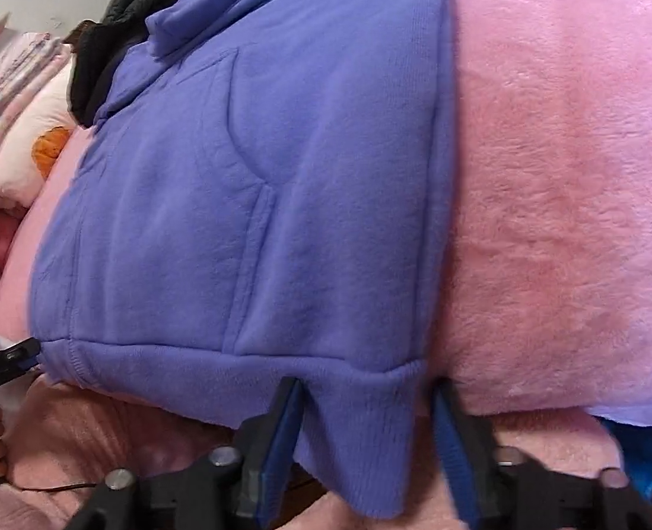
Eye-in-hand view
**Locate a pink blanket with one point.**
(631,151)

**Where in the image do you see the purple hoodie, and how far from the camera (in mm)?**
(245,210), 132 mm

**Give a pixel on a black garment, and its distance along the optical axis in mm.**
(121,32), 478 mm

